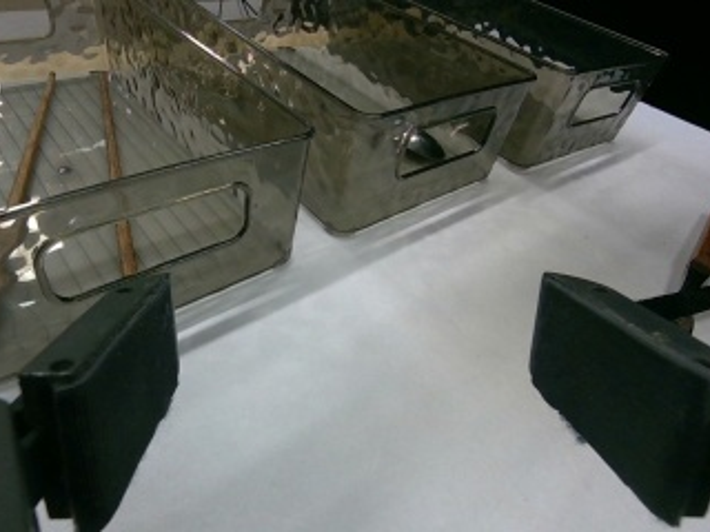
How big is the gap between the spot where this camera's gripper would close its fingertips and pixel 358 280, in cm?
14.3

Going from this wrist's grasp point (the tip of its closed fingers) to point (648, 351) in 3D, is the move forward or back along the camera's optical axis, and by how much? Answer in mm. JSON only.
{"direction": "back", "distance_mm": 42}

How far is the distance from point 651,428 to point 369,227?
226mm

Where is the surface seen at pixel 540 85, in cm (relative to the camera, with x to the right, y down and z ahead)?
(12.7, -12.5, 34.2)

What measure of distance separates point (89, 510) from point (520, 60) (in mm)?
360

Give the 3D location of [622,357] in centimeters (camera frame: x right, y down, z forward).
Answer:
(4.1, 1.4, 7.7)

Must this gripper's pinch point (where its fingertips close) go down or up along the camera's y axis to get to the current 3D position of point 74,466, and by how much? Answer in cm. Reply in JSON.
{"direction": "down", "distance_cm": 1.9}

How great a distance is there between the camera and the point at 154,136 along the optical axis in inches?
12.48

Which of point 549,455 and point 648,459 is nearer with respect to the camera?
point 648,459

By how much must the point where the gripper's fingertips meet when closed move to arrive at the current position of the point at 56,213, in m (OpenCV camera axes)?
(-0.096, -0.024, 0.032)

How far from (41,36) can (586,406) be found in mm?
408

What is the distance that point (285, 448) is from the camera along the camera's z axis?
180 mm

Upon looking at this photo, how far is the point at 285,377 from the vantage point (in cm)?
20.3

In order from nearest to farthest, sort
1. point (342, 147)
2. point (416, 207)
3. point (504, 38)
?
point (342, 147), point (416, 207), point (504, 38)

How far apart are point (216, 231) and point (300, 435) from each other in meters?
0.12

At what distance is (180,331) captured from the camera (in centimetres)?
20.9

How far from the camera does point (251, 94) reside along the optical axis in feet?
0.75

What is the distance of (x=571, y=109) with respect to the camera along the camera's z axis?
0.36 metres

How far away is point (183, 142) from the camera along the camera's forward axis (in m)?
0.31

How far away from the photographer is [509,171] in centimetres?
37.7

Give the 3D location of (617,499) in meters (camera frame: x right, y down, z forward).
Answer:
(0.101, 0.091, 0.193)

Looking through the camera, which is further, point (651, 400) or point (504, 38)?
point (504, 38)

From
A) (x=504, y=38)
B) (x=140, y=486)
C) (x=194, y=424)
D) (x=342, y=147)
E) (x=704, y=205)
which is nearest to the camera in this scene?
(x=140, y=486)

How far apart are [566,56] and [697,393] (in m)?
0.47

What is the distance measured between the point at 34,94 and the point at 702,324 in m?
0.46

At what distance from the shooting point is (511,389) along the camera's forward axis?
22.3 centimetres

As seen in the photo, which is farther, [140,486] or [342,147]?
[342,147]
